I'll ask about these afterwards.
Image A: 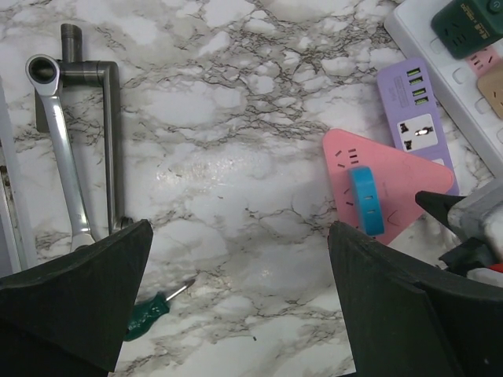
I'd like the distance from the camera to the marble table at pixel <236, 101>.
35.5 centimeters.
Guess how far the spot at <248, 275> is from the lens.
36.1 centimeters.
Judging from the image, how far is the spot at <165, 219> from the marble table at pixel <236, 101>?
15.8 centimeters.
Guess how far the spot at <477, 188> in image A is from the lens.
37.1 centimeters.
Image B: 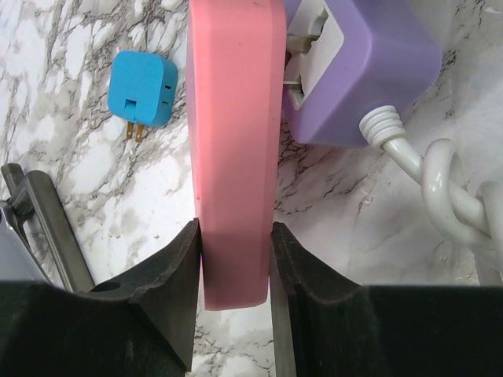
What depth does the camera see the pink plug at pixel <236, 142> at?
10.2 centimeters.
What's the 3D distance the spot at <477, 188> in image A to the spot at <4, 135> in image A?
56.4 centimeters.
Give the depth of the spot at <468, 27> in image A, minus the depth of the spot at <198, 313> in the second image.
4.4 centimeters.
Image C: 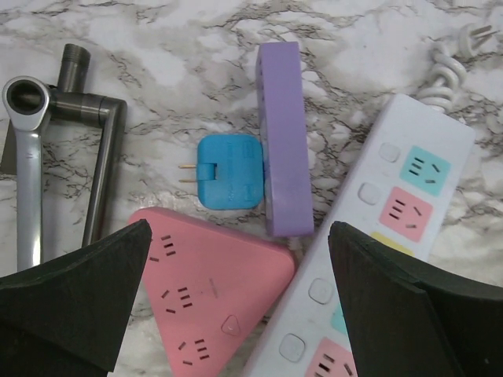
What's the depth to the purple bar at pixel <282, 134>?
23.8 centimeters.
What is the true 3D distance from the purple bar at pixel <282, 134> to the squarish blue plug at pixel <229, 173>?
5.8 centimeters.
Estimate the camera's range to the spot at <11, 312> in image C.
6.4 centimeters.
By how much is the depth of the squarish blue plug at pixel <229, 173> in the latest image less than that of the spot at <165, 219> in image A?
9.1 centimeters.
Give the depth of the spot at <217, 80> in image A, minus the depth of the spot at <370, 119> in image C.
5.4 centimeters.
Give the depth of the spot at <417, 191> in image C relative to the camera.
24.0 centimeters.
